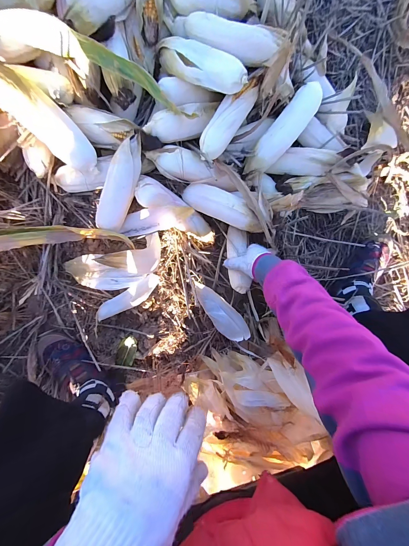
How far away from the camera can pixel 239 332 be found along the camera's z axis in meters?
0.626

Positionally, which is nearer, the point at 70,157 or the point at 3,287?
the point at 70,157

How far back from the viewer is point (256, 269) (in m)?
0.500

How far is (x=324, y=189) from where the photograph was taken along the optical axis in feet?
1.955

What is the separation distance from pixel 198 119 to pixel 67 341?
569mm

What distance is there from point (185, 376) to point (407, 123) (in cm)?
83.9

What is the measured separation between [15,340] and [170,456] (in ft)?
1.862

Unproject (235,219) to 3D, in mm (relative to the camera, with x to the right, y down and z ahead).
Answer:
(70, -120, 568)

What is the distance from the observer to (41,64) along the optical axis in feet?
1.661

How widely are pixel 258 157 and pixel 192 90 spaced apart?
196mm

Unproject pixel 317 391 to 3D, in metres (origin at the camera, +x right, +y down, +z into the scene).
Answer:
(0.142, 0.149, 0.316)

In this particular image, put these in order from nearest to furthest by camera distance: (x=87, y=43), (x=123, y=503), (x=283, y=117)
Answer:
(x=123, y=503) → (x=87, y=43) → (x=283, y=117)

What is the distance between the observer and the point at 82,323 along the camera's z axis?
1.941ft

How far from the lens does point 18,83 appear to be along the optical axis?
430 mm

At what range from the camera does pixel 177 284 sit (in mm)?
618

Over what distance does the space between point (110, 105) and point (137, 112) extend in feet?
0.205

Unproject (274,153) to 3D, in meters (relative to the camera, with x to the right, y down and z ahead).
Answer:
(0.156, -0.267, 0.564)

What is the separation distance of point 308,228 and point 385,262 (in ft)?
0.690

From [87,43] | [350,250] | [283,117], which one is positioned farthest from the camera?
[350,250]

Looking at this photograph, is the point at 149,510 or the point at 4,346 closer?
the point at 149,510

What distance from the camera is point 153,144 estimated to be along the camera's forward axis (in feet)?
1.668

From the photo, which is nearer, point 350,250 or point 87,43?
point 87,43

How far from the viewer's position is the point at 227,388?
561mm
